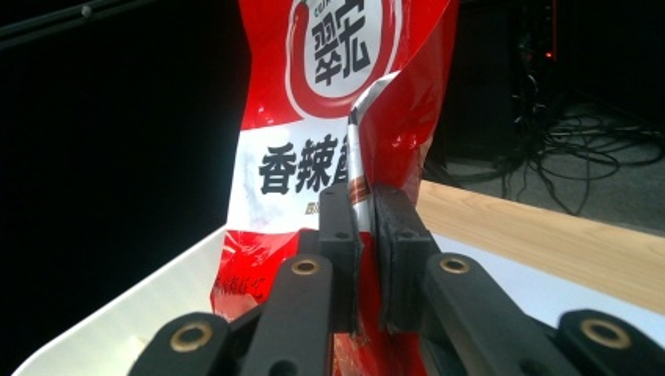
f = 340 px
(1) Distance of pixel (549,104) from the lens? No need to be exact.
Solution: 155 centimeters
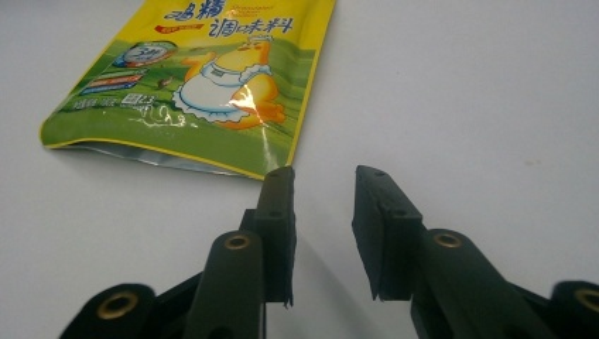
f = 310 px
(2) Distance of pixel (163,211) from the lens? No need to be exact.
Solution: 15 centimeters
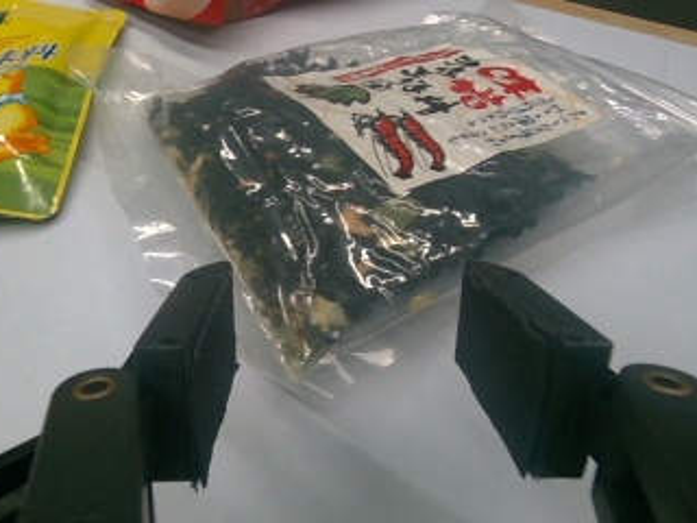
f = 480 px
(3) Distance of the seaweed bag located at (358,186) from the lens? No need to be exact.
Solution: 16 centimeters
